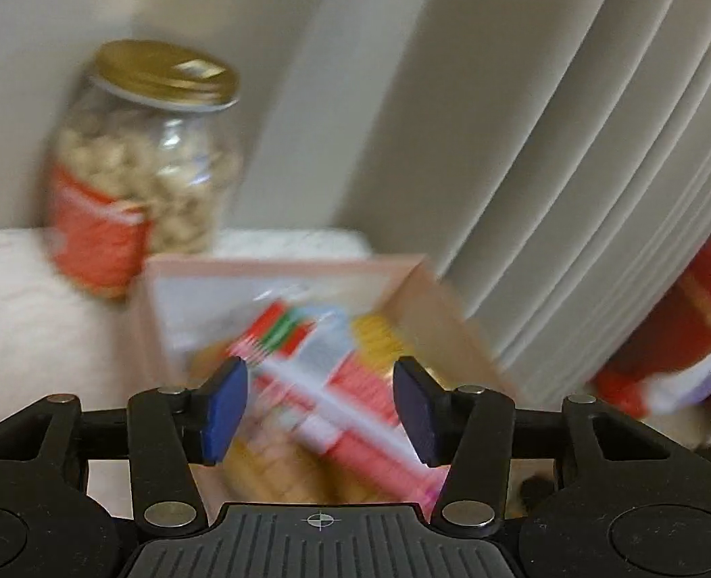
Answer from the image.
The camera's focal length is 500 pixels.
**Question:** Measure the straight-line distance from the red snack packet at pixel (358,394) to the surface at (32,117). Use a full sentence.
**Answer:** In the real scene, the red snack packet at pixel (358,394) and the surface at (32,117) are separated by 25.3 centimetres, point to point.

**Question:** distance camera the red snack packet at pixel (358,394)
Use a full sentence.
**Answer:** The range from the camera to the red snack packet at pixel (358,394) is 25.7 centimetres.

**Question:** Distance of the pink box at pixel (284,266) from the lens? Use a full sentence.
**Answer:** The range from the camera to the pink box at pixel (284,266) is 28.7 centimetres.

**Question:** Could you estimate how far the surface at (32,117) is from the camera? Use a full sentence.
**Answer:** In this image, the depth of the surface at (32,117) is roughly 24.6 centimetres.

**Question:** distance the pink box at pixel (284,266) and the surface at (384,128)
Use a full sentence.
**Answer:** The pink box at pixel (284,266) and the surface at (384,128) sit about 17.9 centimetres from each other.

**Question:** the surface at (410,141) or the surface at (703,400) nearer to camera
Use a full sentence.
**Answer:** Between the surface at (703,400) and the surface at (410,141), the nearer to the camera turns out to be the surface at (410,141).

